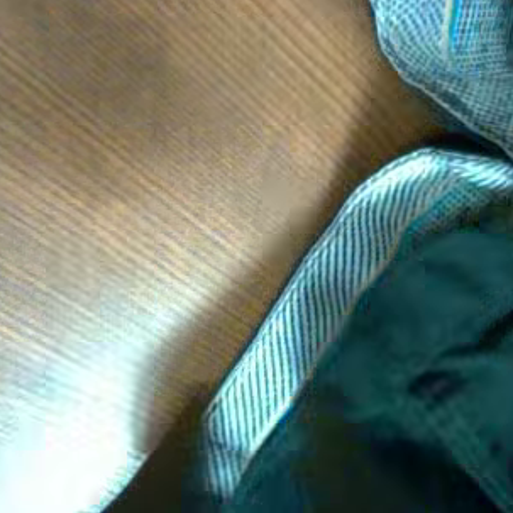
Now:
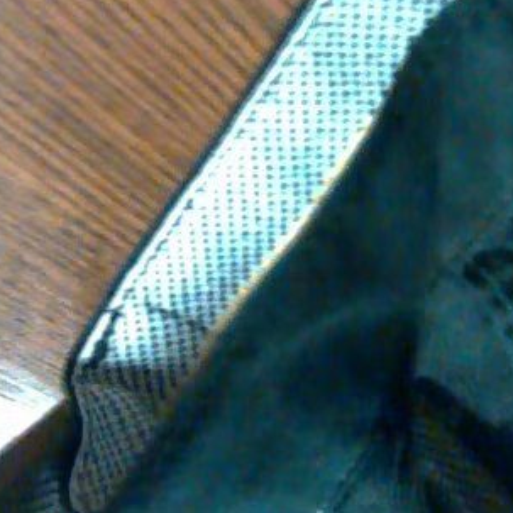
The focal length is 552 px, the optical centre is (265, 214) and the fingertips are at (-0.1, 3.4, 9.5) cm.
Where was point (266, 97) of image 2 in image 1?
[277, 317]
